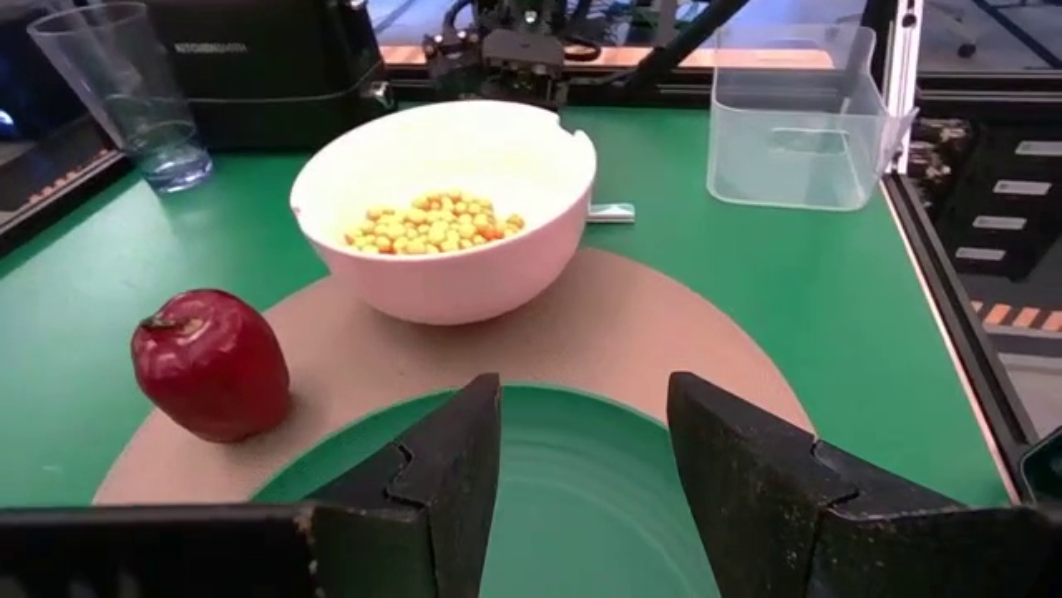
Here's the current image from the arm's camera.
- the red apple at (211, 361) width (real) (mm): 85
- Euclidean the red apple at (211, 361)–the round beige placemat at (647, 341) (mm): 241
- the red apple at (211, 361)-the round beige placemat at (647, 341) closer to camera: red apple
